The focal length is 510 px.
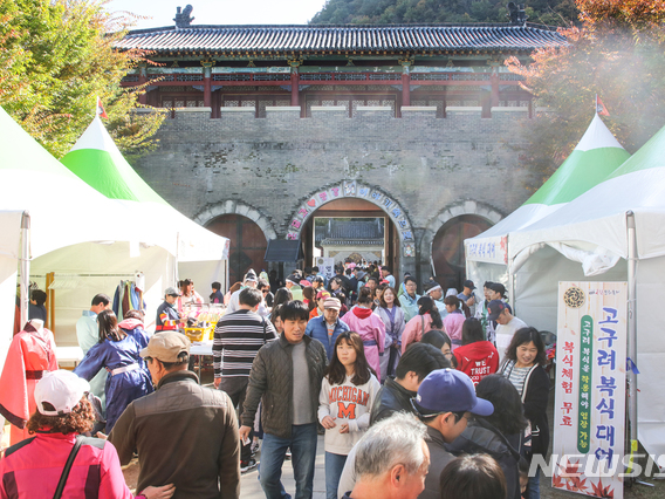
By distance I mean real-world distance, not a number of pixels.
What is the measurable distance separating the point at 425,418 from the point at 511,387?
0.70 meters

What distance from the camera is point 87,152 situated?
25.3ft

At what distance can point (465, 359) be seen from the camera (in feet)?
12.8

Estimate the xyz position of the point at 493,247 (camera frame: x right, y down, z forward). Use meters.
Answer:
(2.50, -0.03, 7.98)

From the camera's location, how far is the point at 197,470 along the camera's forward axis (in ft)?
7.45

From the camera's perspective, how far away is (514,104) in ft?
54.4

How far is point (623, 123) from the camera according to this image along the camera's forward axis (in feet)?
31.5

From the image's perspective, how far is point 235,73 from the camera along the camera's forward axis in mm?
15425

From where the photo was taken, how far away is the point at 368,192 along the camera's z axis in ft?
48.0

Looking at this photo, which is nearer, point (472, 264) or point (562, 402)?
point (562, 402)

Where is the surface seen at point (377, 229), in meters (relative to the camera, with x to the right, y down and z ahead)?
(3.12, -1.42, 35.43)

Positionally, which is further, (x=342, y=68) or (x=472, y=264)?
(x=342, y=68)

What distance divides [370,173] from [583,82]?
6.12 meters

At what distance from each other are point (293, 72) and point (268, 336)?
12.5 meters

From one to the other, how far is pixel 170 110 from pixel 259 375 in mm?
12945

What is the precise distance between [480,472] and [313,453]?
75.4 inches

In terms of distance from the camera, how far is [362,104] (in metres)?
16.6

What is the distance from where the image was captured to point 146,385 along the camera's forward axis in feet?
14.0

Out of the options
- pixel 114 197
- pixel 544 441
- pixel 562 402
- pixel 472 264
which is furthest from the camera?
pixel 472 264

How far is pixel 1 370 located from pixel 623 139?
1073 centimetres

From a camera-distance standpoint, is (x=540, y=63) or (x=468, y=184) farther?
(x=468, y=184)

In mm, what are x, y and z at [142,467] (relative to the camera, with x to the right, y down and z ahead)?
(-852, 978, 2285)

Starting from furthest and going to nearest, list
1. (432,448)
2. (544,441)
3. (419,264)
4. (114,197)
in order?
(419,264) > (114,197) > (544,441) > (432,448)
